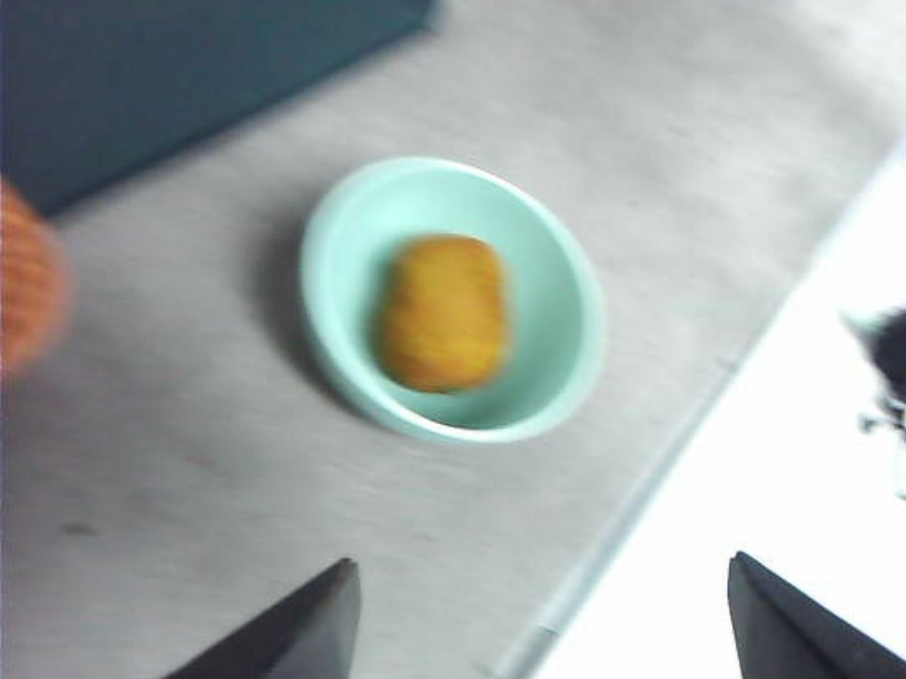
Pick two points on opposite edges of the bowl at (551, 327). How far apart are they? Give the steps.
Physical span ≈ 12.6 cm
Edges: (302, 300), (601, 300)
Apparent span = 601 − 302 = 299 px
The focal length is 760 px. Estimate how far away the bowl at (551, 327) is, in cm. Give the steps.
Depth = focal length × physical span / apparent span = 760 × 12.6 / 299 = 32.0 cm
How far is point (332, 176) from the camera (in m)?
0.353
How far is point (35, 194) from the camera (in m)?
0.282
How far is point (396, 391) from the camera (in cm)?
33.0
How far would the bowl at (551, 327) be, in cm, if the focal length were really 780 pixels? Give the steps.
Depth = focal length × physical span / apparent span = 780 × 12.6 / 299 = 32.9 cm
